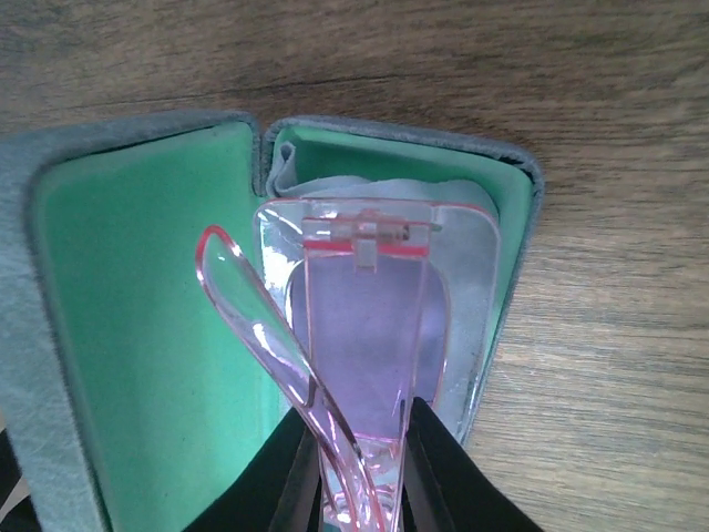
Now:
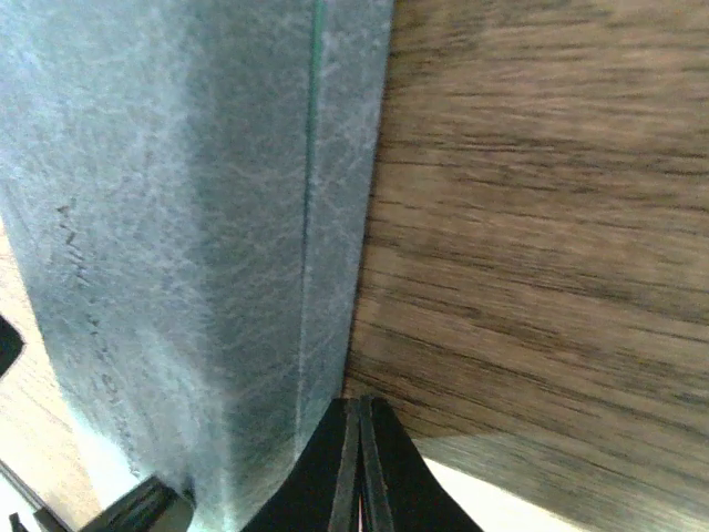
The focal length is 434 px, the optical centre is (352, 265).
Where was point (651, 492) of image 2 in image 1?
[637, 421]
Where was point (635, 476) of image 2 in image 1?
[628, 414]
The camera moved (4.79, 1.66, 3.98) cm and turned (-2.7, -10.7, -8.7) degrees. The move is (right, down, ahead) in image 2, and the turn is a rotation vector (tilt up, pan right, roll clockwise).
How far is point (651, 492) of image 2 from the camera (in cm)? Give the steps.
Same point in image 1: (637, 421)
Lens distortion: small
Without the rotation = (637, 421) rotated by (2.7, 10.7, 8.7) degrees = (732, 473)
Shift in x = 732 - 651 = 81 px
Pixels from centre = 732 - 352 = 380 px
Depth = (focal length * move right - pixels from centre * move ahead) / shift = (434 * 4.79 - 380 * 3.98) / 81 = (2078.86 - 1512.4) / 81 = 566.46 / 81 = 7.0 cm
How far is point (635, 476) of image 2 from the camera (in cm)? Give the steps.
Same point in image 1: (628, 414)
Lens distortion: small
Without the rotation = (628, 414) rotated by (2.7, 10.7, 8.7) degrees = (722, 463)
Shift in x = 722 - 635 = 87 px
Pixels from centre = 722 - 352 = 370 px
Depth = (focal length * move right - pixels from centre * move ahead) / shift = (434 * 4.79 - 370 * 3.98) / 87 = (2078.86 - 1472.6) / 87 = 606.26 / 87 = 7.0 cm
